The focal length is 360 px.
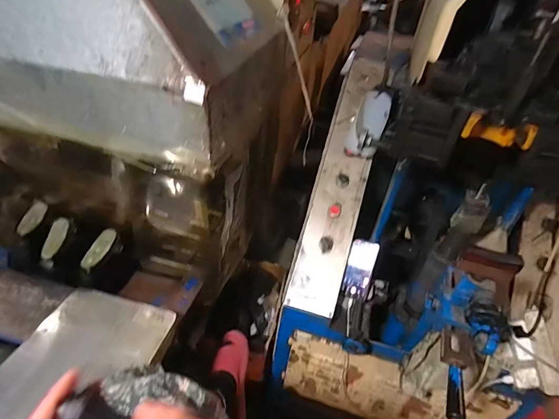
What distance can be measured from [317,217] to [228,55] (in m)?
0.476

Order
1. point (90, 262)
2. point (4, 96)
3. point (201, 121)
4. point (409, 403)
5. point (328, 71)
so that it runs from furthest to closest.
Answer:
1. point (328, 71)
2. point (409, 403)
3. point (90, 262)
4. point (4, 96)
5. point (201, 121)

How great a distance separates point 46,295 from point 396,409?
926mm

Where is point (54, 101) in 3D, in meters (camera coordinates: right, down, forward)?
(-0.394, -0.188, 0.635)

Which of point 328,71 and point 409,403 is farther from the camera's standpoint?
point 328,71

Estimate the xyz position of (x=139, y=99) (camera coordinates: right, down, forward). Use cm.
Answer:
(-22.6, -17.8, 58.6)

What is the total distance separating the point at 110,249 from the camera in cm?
79.1

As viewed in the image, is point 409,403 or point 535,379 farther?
point 409,403

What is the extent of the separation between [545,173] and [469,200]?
181mm

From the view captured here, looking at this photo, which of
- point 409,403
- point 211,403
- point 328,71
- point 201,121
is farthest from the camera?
point 328,71

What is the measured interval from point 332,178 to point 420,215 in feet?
1.110

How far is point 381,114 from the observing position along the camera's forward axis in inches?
36.64

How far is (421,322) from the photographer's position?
0.832 metres

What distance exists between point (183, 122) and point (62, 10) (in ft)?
0.821

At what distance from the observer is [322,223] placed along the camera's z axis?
3.150ft

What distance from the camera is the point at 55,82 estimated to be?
61.1 centimetres

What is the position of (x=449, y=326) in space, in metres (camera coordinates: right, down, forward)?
(0.293, 0.201, 0.627)

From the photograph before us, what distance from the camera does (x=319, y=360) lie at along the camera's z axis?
0.985 m

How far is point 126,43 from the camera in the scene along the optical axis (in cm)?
56.1

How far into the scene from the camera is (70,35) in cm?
58.0

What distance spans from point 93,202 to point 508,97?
0.943 meters

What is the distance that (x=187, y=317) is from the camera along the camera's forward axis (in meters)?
0.841

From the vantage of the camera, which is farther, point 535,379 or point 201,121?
point 535,379
